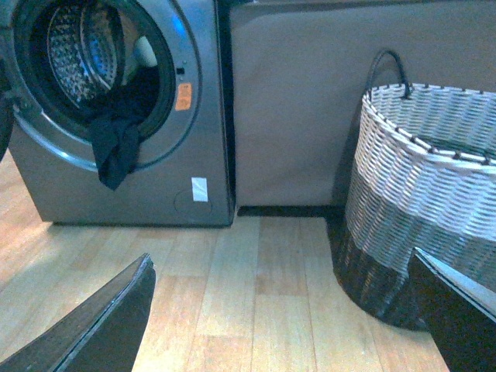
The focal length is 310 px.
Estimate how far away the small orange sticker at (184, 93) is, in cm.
72.0
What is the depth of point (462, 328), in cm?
7.8
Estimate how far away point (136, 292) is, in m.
0.086
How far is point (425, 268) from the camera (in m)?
0.090
